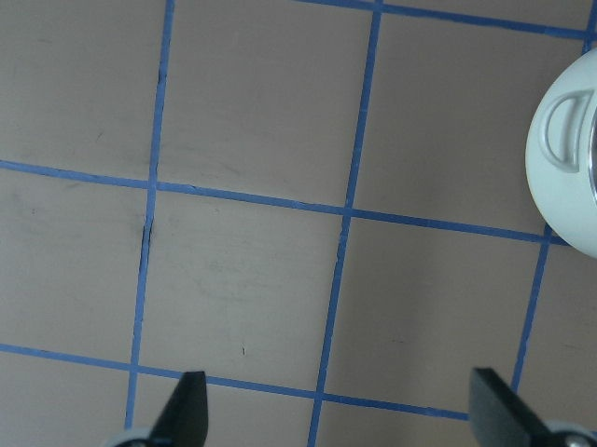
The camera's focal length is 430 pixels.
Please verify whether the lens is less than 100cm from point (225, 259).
yep

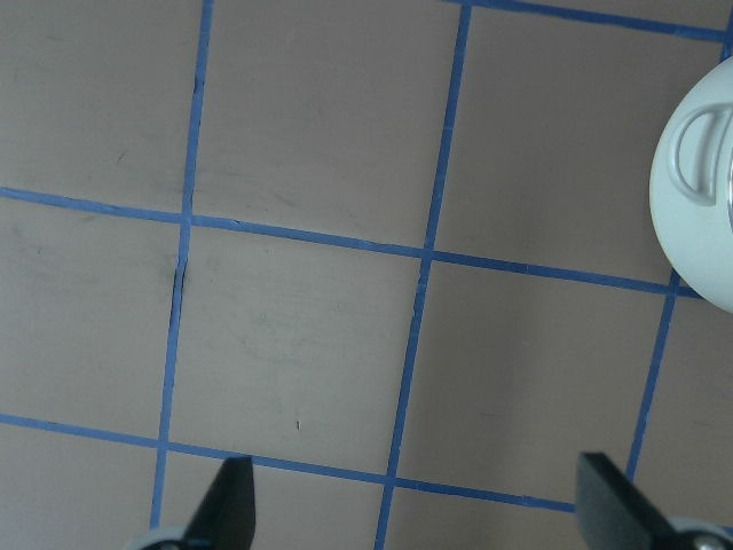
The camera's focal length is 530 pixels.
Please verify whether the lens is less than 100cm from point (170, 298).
yep

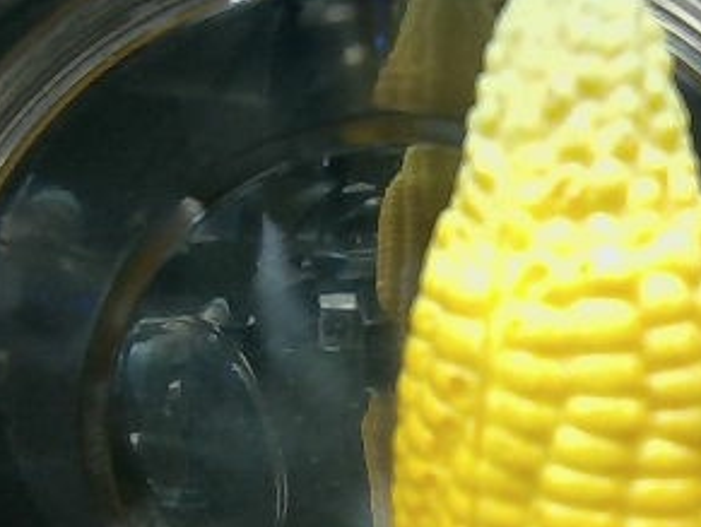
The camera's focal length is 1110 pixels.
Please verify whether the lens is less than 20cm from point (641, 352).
yep

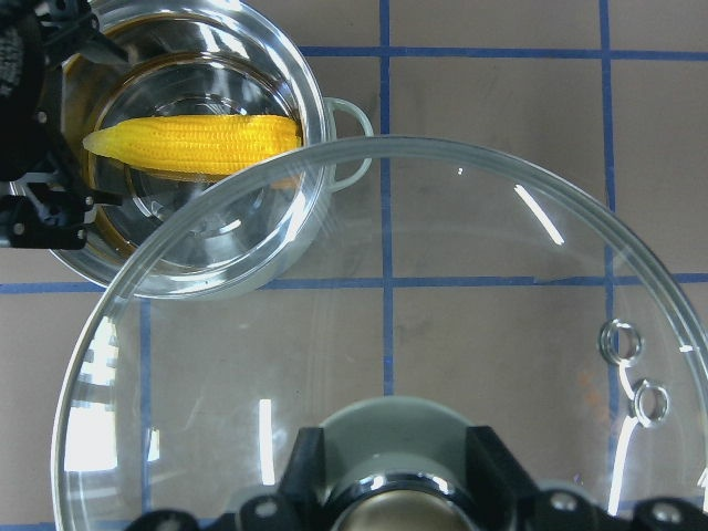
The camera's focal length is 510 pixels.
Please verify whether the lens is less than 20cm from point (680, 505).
yep

